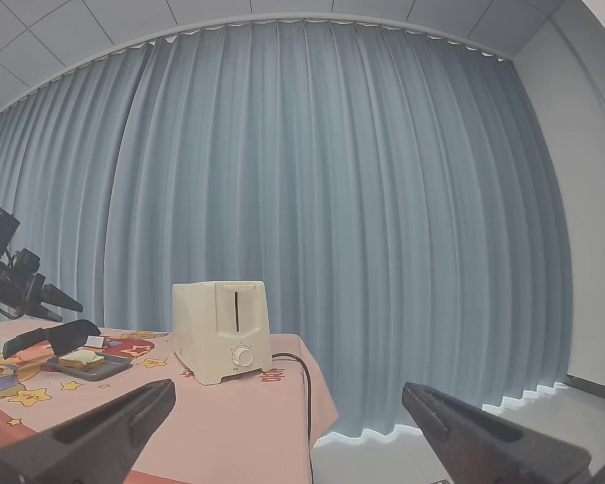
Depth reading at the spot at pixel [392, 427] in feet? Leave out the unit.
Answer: 3.7
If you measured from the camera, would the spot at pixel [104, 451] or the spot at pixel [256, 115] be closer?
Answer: spot at pixel [104, 451]
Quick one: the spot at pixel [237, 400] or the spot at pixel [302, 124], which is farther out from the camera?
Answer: spot at pixel [302, 124]
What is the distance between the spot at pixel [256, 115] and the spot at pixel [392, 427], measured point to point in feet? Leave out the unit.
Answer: 6.5
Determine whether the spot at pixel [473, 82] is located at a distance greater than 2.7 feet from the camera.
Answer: yep
